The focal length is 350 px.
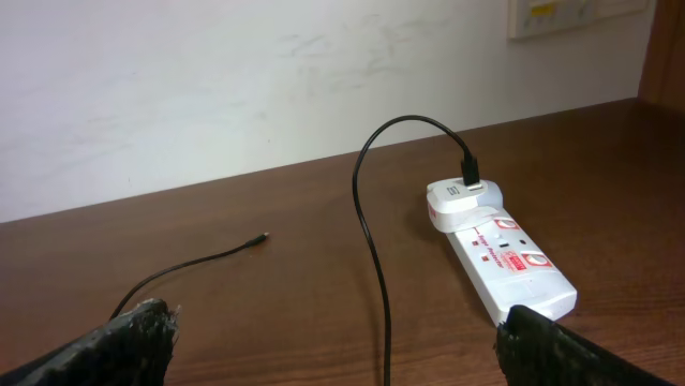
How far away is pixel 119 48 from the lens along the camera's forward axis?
51.4 centimetres

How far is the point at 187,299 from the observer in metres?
0.37

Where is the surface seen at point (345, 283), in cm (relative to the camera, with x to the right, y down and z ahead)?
(0.3, 9.0, 34.7)

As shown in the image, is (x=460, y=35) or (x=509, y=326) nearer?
(x=509, y=326)

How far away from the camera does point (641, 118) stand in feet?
1.79

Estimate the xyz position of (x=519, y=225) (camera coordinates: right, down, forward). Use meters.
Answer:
(0.173, 0.032, 0.340)

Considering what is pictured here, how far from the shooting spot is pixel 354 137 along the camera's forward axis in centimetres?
61.4

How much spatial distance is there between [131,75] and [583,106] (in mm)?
764

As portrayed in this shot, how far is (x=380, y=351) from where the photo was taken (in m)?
0.28

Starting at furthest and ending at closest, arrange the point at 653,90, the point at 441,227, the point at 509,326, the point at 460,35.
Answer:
the point at 653,90 > the point at 460,35 > the point at 441,227 > the point at 509,326

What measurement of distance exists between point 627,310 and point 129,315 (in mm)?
334

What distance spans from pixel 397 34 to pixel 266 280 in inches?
16.18

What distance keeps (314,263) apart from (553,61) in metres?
0.52

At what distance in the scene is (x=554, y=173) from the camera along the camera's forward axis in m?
0.45

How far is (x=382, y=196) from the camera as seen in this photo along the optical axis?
1.572 ft

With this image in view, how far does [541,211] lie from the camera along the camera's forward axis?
1.278ft

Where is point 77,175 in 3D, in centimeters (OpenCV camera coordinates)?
(-46.7, -3.1, 60.4)

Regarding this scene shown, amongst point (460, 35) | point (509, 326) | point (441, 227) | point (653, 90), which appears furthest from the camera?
point (653, 90)

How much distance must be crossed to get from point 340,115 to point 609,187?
388 mm

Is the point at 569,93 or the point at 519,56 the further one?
the point at 569,93

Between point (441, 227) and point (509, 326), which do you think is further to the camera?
point (441, 227)

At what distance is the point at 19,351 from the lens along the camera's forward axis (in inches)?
13.56

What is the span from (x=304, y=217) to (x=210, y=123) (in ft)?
0.83
